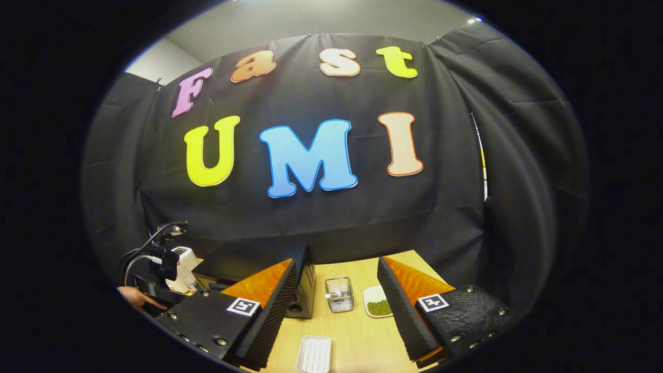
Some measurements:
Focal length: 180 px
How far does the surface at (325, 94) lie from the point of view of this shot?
Around 0.583 metres.
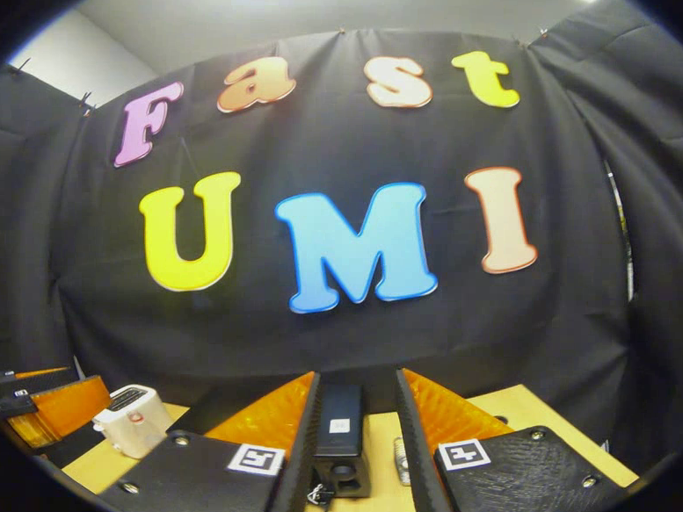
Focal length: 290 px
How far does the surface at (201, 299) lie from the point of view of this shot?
Around 0.635 metres.
